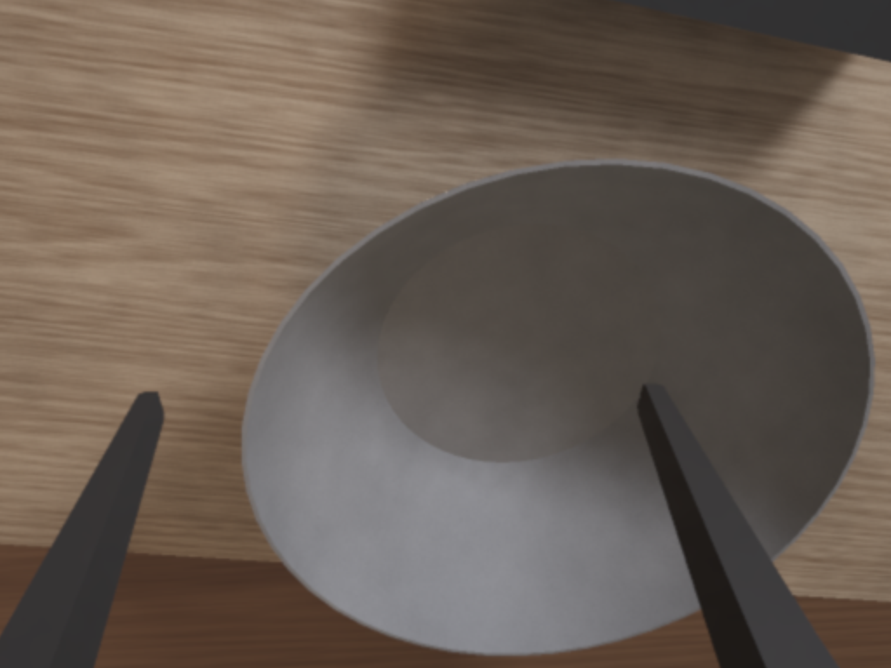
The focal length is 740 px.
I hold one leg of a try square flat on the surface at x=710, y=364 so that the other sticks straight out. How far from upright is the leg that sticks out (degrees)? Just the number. 48
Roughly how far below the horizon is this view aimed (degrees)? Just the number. 56
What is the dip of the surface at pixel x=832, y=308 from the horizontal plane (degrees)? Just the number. 63
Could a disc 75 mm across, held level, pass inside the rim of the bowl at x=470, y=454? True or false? True.
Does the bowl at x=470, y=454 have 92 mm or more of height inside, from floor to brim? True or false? False.
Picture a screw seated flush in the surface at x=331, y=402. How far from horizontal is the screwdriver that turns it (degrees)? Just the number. 40
